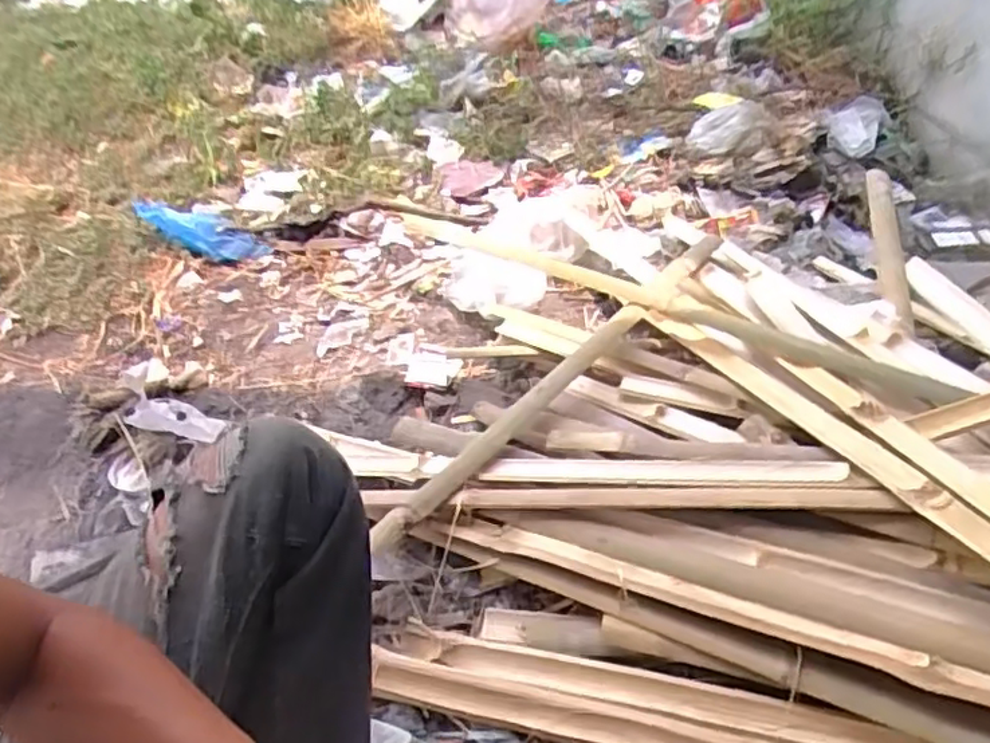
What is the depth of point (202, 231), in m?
1.409
